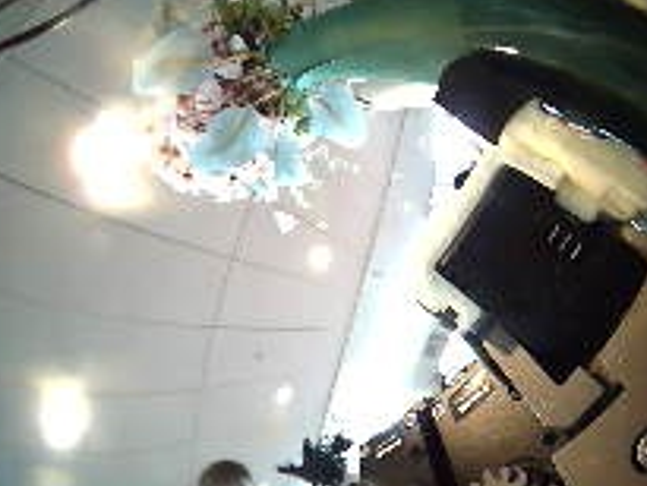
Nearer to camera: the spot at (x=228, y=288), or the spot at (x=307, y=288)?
spot at (x=228, y=288)
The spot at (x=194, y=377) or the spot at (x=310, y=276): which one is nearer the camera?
spot at (x=194, y=377)
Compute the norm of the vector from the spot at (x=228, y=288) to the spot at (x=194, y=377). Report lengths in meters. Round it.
0.7
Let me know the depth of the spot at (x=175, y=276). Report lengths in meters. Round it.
1.3
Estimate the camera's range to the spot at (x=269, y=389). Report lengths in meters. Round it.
2.0
